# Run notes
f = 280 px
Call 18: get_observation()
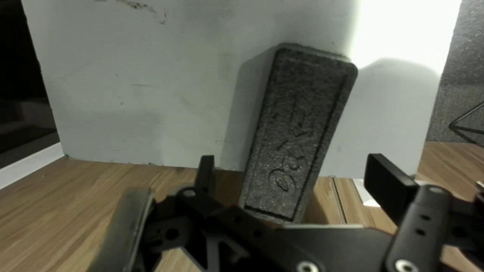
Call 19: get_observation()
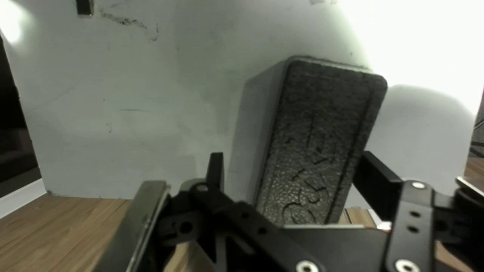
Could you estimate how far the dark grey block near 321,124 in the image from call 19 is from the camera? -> 0.148 meters
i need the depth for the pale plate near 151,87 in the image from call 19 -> 0.186 meters
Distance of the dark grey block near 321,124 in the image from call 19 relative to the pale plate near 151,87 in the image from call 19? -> 0.113 meters
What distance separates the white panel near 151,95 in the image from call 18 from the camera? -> 0.221 meters
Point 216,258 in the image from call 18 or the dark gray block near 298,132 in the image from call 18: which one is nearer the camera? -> point 216,258 in the image from call 18
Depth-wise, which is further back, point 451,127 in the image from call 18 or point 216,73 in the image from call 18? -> point 451,127 in the image from call 18
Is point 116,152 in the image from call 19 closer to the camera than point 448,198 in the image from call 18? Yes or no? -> no
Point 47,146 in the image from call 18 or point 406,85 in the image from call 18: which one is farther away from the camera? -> point 47,146 in the image from call 18
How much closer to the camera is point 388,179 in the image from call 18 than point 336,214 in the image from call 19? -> 0.023 meters
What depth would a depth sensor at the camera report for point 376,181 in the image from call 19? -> 0.138 meters
